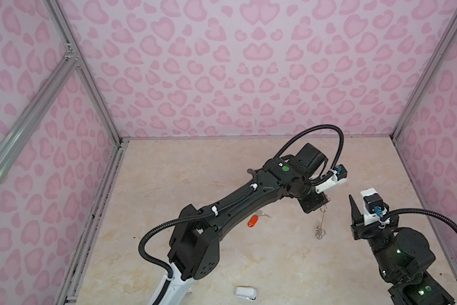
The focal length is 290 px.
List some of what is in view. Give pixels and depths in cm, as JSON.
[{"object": "diagonal aluminium frame bar", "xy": [59, 75], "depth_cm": 85.5}]
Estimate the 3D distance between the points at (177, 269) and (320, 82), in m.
0.82
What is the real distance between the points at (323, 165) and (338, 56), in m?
0.48
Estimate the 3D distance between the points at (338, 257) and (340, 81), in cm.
61.5
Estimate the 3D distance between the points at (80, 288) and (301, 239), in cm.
68.3
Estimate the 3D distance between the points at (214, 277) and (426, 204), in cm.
80.8
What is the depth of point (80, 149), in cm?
101.9
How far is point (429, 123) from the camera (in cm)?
105.3
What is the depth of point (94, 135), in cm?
110.9
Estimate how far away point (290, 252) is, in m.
0.91
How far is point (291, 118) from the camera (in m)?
1.19
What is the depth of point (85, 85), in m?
1.02
